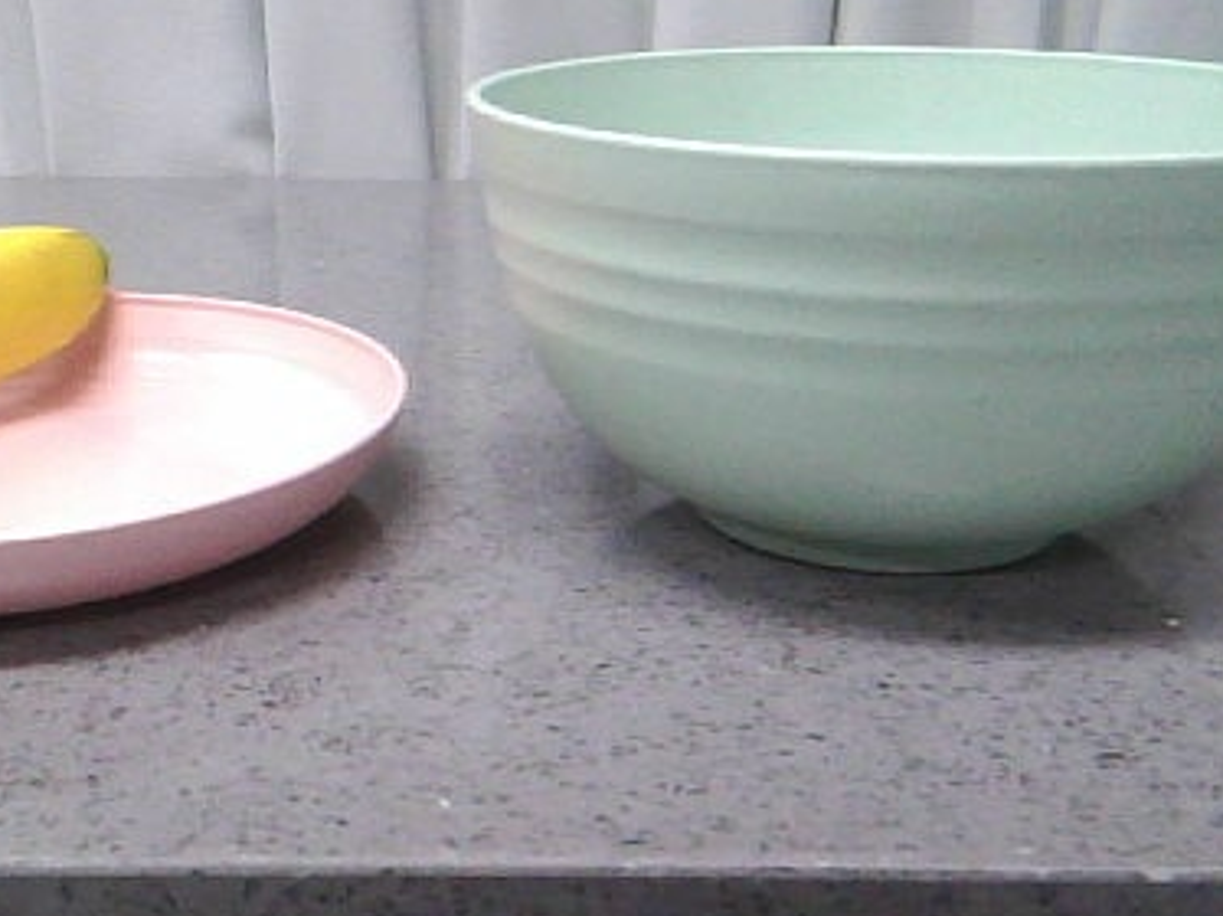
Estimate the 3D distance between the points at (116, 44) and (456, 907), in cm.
67.5
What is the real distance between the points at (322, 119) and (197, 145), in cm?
6.6
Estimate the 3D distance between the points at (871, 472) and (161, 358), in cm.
24.1
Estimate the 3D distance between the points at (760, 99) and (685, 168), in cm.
17.8
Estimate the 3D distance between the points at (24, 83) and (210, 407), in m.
0.46
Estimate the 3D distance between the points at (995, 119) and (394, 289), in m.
0.46
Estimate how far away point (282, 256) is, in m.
0.85
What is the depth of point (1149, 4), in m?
0.79
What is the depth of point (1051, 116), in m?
0.43
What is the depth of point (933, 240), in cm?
27.3
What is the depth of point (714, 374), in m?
0.30
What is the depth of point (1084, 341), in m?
0.28
